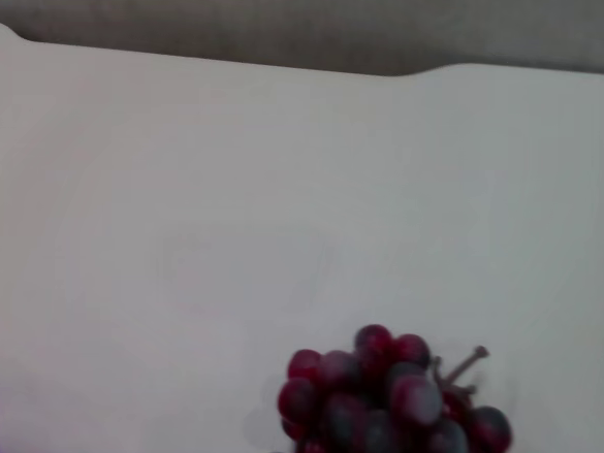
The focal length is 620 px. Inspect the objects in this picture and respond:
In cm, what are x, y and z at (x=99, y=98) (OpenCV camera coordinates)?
(-14.8, -9.4, 46.4)

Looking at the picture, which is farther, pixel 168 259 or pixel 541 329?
pixel 168 259

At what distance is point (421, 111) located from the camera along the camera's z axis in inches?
16.58

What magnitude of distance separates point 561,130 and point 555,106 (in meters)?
0.02

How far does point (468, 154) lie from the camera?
390 millimetres

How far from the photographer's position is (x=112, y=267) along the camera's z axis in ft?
1.15

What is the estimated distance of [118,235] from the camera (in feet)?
1.21

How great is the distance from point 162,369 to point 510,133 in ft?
0.84

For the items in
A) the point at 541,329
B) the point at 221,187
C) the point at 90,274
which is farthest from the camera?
the point at 221,187

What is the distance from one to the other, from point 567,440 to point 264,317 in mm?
148

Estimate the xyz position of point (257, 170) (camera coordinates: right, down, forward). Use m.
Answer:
(-0.028, -0.035, 0.396)

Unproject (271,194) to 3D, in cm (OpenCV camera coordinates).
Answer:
(-1.9, -2.0, 38.0)

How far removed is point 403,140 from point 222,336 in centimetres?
17.7

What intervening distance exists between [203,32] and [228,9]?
0.04 m

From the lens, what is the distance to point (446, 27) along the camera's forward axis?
44.6cm

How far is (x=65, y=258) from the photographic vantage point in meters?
0.36

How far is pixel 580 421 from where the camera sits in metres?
0.27

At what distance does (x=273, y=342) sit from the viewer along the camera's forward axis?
1.011 feet

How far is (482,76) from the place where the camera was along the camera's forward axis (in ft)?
1.45

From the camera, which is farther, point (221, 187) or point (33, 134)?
point (33, 134)

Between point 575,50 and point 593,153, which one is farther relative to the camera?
point 575,50

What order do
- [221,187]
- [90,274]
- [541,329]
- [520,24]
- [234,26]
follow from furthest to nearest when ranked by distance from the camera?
[234,26], [520,24], [221,187], [90,274], [541,329]

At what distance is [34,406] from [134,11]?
0.34m
